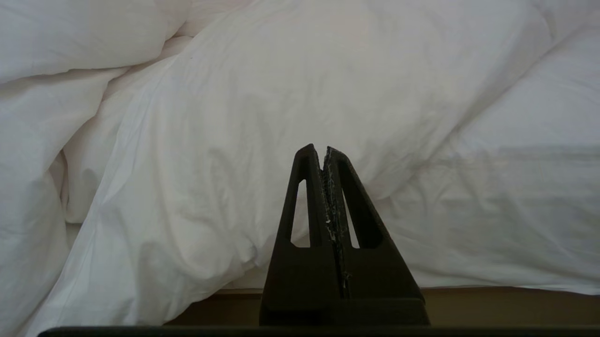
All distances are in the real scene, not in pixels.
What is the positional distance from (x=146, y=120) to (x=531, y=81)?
1.531ft

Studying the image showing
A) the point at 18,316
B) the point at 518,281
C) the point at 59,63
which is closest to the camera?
the point at 18,316

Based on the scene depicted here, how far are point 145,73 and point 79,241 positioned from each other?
230 mm

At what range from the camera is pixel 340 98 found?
0.304 meters

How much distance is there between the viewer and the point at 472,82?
1.070 ft

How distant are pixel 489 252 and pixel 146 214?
0.389 meters

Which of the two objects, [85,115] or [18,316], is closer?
[18,316]

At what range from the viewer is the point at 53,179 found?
11.47 inches

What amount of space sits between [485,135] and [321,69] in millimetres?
200

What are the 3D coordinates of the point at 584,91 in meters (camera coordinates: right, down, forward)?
(0.360, -0.102, 0.386)

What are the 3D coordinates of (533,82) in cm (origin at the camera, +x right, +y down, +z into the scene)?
(29.4, -11.3, 38.4)

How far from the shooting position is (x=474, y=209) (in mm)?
352

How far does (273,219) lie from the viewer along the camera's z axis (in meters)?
0.281

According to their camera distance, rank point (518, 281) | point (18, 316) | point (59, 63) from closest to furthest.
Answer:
point (18, 316)
point (59, 63)
point (518, 281)

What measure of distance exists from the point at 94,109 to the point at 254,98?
0.191 m

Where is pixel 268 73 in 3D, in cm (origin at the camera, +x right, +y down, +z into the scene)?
(-3.5, -10.2, 31.7)

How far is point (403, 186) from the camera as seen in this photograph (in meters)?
0.348

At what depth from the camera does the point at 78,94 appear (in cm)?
32.1

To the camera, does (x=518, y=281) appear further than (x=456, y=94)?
Yes

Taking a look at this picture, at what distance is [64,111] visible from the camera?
0.298m

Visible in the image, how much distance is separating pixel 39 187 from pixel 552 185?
1.692ft

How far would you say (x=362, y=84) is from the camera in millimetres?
310

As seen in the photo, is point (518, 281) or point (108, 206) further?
point (518, 281)
